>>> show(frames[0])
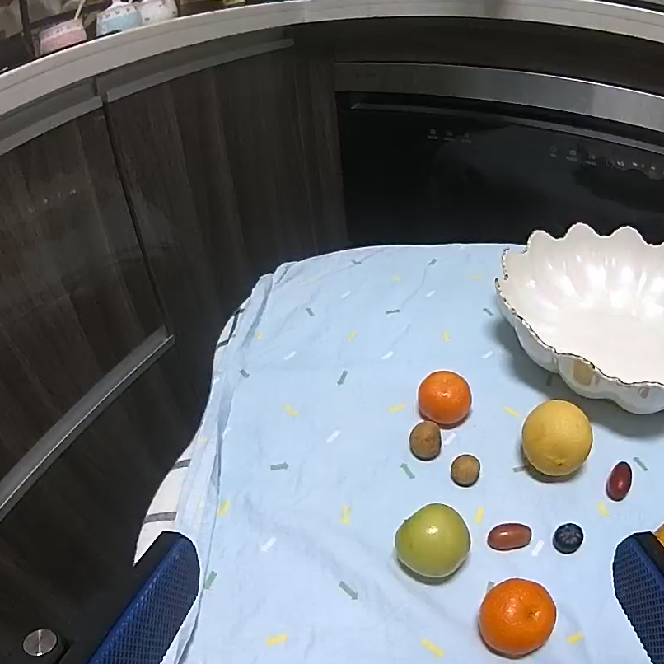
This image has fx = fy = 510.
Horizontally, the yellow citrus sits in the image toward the right.
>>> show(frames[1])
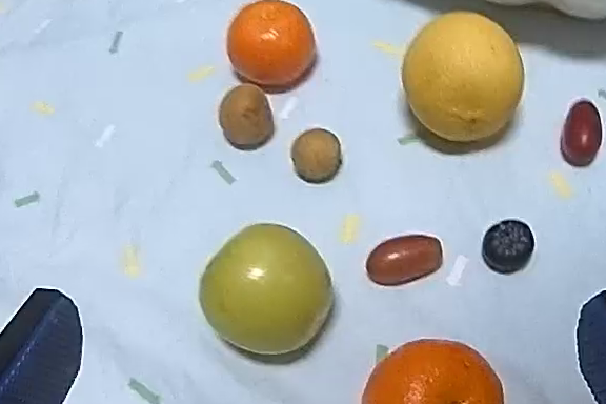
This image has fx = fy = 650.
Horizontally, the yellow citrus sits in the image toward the right.
